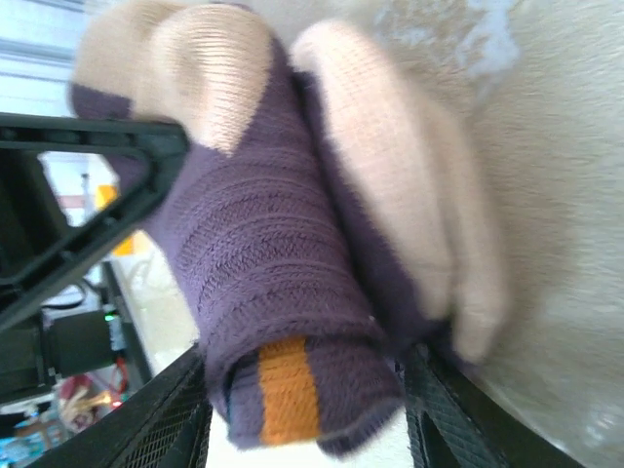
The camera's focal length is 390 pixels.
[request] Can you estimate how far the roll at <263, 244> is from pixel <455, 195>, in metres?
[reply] About 0.040 m
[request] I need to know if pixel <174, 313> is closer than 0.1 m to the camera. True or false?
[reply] False
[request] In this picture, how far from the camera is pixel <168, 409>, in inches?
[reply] About 2.6 in
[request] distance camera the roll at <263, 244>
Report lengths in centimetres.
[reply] About 7.9 cm
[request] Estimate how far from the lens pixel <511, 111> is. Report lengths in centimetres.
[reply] About 7.6 cm
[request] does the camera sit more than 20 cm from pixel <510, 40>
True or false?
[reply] False
